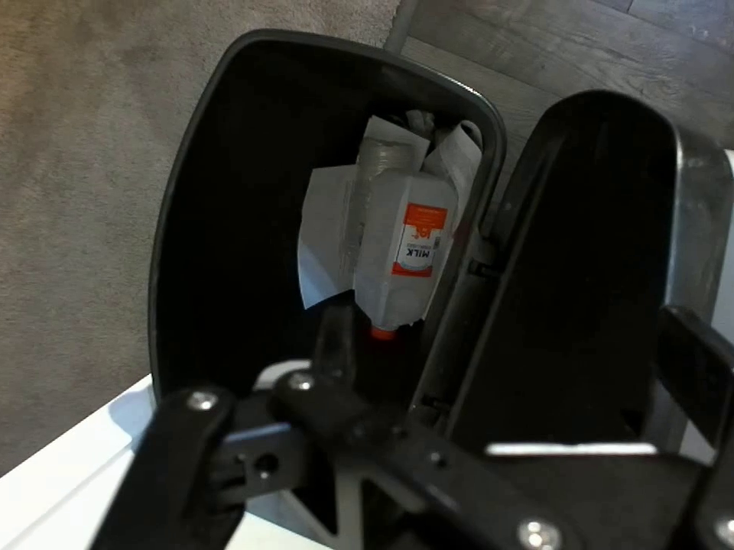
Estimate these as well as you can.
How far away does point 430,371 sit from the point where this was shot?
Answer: approx. 485 mm
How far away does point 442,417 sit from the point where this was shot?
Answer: approx. 490 mm
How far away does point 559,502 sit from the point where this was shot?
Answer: approx. 83 mm
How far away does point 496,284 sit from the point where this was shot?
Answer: approx. 458 mm
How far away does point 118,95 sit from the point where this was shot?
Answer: approx. 1109 mm
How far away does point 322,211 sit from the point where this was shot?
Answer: approx. 860 mm
